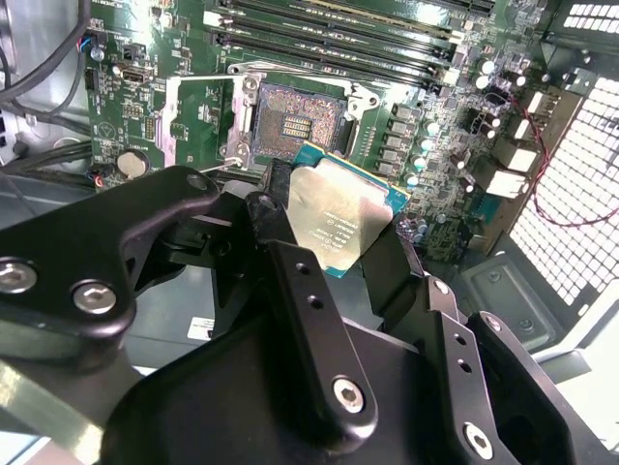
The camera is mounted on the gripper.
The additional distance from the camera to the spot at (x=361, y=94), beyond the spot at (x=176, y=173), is 15.4 cm.
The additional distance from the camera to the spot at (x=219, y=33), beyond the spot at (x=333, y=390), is 17.4 cm.
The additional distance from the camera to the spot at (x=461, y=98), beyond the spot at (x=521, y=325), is 3.9 cm.
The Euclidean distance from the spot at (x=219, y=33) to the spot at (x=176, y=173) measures 17.3 cm.
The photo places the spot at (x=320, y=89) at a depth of 25.5 cm.
